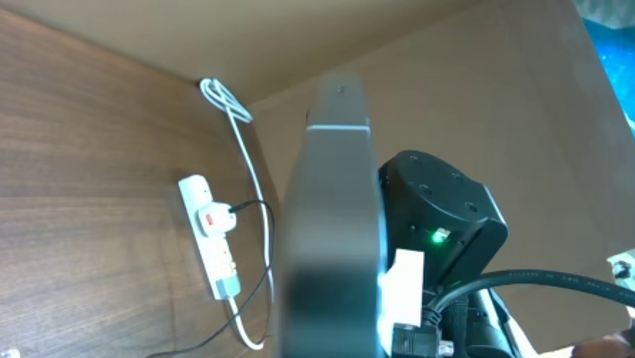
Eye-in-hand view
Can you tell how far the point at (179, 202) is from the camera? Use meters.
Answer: Around 0.733 meters
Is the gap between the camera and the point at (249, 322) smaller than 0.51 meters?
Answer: Nope
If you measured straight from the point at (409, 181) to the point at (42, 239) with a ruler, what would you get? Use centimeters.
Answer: Around 41.8 centimeters
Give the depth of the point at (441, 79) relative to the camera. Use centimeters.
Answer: Around 104.7 centimeters
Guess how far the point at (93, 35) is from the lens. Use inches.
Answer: Around 26.2 inches
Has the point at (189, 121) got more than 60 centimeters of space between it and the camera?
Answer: Yep
